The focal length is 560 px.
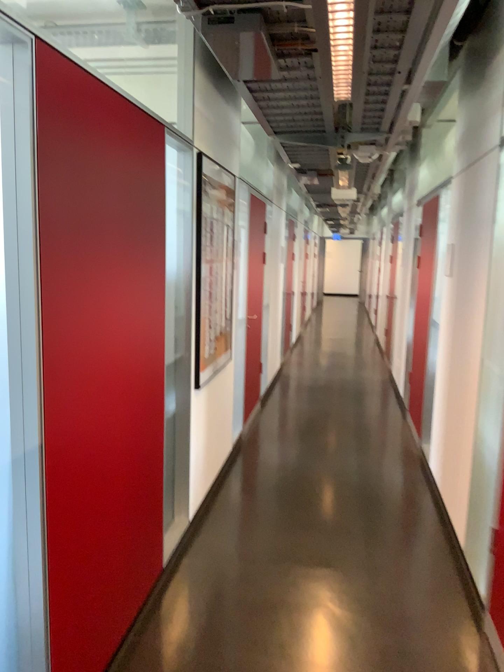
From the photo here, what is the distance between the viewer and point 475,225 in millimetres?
2918

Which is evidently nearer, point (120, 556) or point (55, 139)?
point (55, 139)

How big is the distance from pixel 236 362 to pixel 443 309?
1689 millimetres

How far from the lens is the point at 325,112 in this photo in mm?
2781

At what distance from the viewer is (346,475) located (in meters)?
4.08

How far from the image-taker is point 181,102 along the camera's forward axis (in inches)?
109

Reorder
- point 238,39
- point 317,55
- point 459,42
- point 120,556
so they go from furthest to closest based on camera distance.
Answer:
point 459,42 → point 120,556 → point 317,55 → point 238,39

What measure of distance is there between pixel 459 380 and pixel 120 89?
2222 millimetres

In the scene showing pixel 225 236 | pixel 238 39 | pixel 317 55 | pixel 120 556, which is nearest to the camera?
pixel 238 39

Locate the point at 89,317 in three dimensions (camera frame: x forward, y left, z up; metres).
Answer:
(1.81, 0.52, 0.04)

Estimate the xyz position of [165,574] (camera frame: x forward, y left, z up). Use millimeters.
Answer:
(2734, 419, -1205)

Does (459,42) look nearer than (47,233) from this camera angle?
No

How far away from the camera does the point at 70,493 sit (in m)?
1.76

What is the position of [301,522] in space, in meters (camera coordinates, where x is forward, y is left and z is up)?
(3.36, -0.31, -1.17)

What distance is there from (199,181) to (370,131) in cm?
103

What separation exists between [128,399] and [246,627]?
1.13 m

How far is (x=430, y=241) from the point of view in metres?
4.32

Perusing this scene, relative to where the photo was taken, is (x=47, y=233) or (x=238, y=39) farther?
(x=238, y=39)

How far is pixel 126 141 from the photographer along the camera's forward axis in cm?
205

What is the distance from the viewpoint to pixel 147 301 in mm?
2381

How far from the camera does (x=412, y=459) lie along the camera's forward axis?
14.3 feet

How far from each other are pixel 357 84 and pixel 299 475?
9.12 ft

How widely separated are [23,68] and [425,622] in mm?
2628
